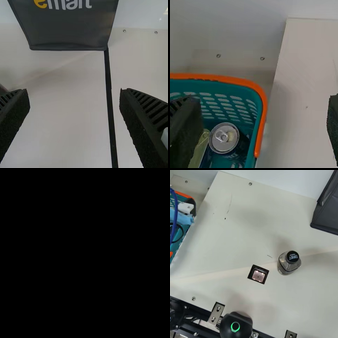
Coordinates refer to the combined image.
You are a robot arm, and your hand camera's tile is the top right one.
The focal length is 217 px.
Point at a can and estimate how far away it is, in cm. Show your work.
Pixel: (224, 138)
Edges: (223, 156), (236, 127)
Size in pixels = √((236 − 223)² + (156 − 127)²) = 32 px
Physical size ≈ 5.1 cm
Depth = focal length × physical size / size in pixels = 217 × 5.1 / 32 = 34.6 cm
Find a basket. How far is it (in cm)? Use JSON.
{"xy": [261, 98], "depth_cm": 34.9}
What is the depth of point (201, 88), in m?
0.419
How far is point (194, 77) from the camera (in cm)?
40.5
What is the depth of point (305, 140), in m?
0.367
